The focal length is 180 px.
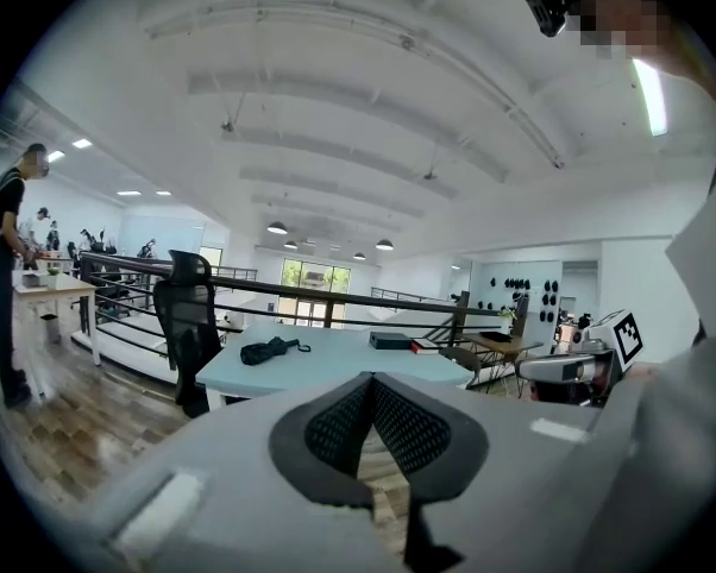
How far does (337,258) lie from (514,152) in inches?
245.68

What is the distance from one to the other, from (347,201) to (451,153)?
3290 millimetres

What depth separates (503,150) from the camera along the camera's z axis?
6.653 feet

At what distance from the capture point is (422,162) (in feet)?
10.33

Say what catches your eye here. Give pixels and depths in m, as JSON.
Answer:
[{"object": "umbrella", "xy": [272, 351], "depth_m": 0.729}]

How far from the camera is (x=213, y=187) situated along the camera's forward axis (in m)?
3.21

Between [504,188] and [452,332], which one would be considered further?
[504,188]

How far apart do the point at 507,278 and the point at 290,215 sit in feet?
24.98

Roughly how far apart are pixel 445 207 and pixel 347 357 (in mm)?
5274

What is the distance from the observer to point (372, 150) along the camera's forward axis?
10.295 ft

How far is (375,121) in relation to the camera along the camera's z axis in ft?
7.71

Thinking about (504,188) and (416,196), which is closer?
(504,188)

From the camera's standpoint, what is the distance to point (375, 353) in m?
0.98

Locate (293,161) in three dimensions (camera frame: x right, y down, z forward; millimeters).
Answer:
(-1583, -3006, 3684)

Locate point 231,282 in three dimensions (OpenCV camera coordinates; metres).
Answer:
(-0.984, -0.031, 1.244)

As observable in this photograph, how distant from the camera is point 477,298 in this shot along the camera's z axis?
5139 millimetres

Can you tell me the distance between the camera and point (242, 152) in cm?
326.3

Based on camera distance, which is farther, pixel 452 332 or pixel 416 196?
pixel 416 196
